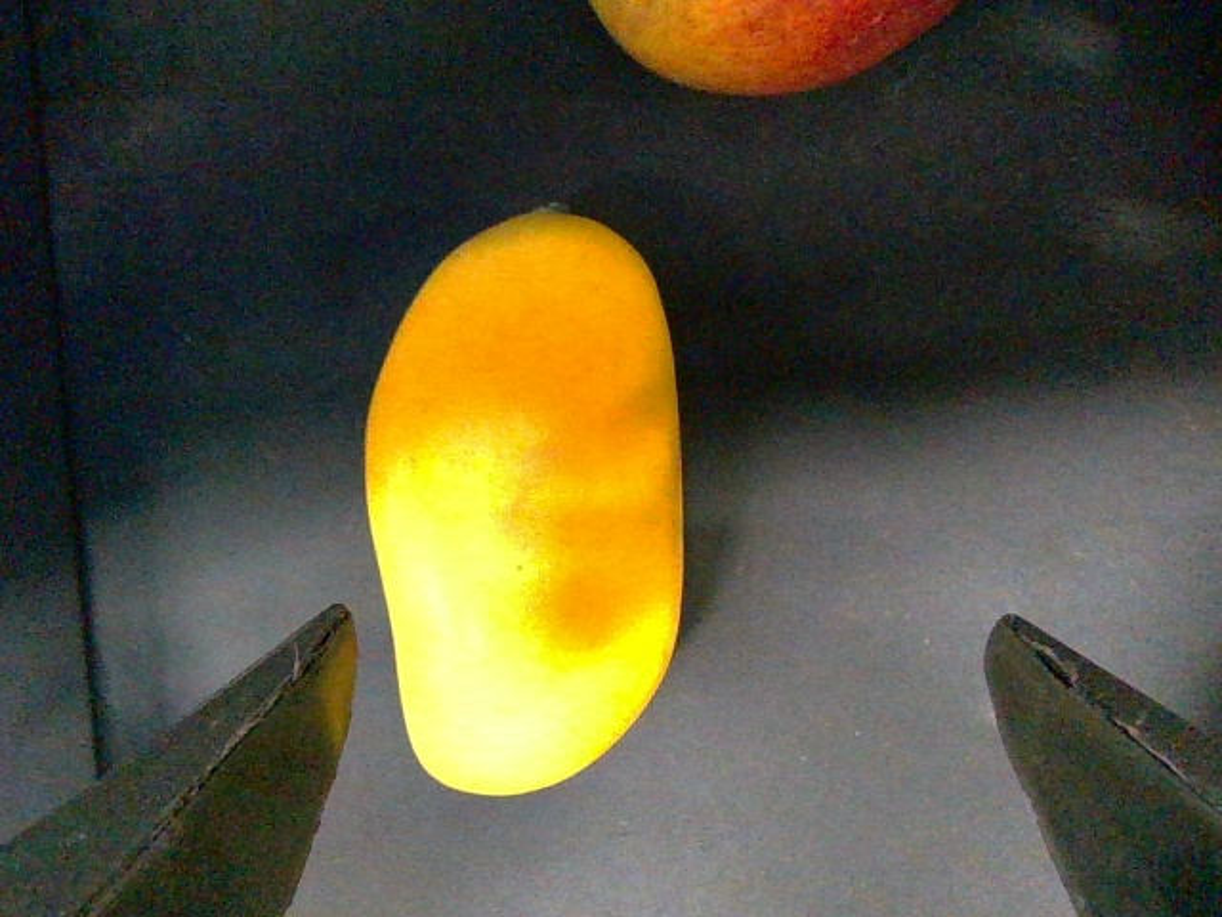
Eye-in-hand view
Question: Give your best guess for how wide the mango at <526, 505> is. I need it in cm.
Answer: 5.7 centimetres

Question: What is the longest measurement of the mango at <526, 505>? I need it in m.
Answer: 0.109 metres

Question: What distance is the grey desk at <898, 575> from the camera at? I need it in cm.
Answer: 16.2 centimetres

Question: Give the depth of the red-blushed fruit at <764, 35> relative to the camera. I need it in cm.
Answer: 12.9 centimetres

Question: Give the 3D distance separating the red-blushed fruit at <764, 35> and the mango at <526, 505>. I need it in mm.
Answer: 89 millimetres

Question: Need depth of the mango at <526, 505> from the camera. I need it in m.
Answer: 0.123 metres

